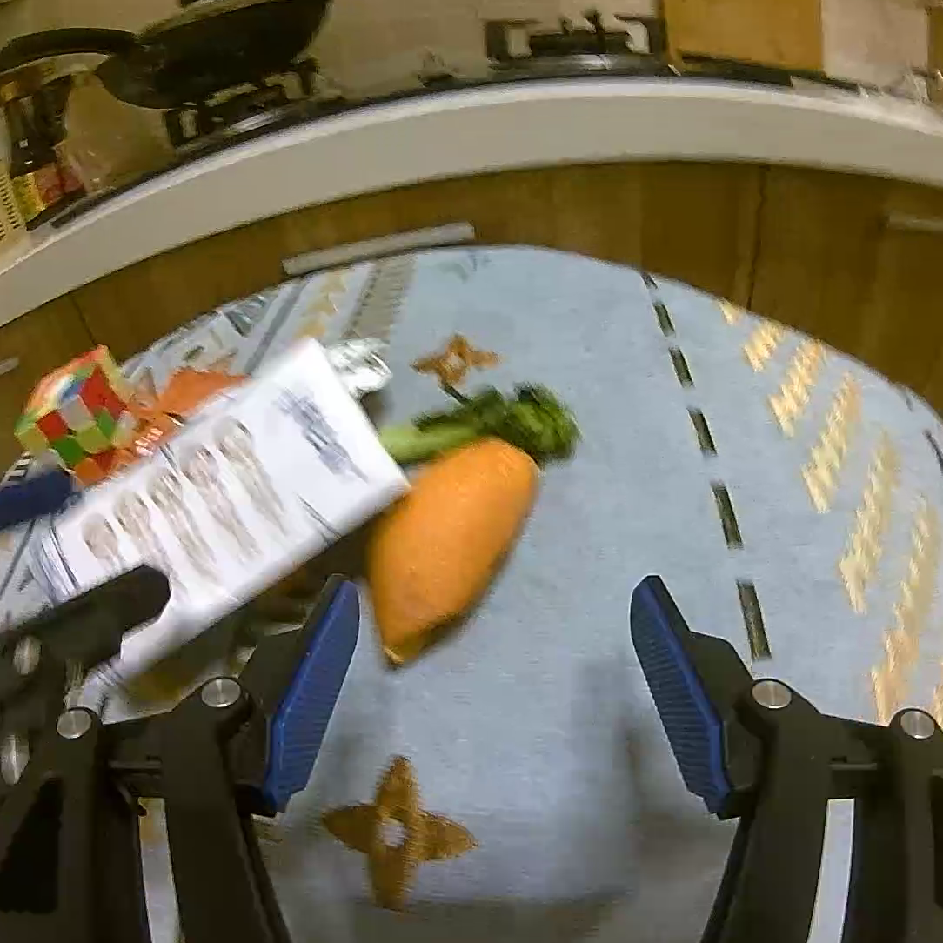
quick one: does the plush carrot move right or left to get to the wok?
Left

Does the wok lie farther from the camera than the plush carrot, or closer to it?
Farther

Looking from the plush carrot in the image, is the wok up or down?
Up

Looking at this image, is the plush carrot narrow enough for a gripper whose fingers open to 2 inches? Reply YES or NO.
YES

